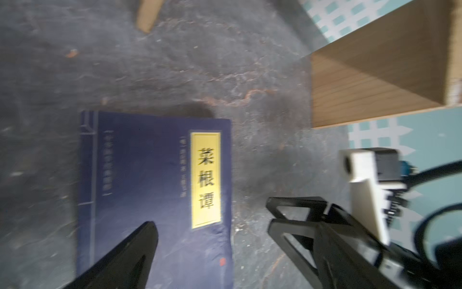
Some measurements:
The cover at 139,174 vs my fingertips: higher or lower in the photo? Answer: higher
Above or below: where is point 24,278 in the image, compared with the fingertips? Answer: below
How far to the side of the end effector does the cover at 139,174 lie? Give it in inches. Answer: 3.2 inches left
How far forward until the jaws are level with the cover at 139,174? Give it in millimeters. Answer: 55 millimeters
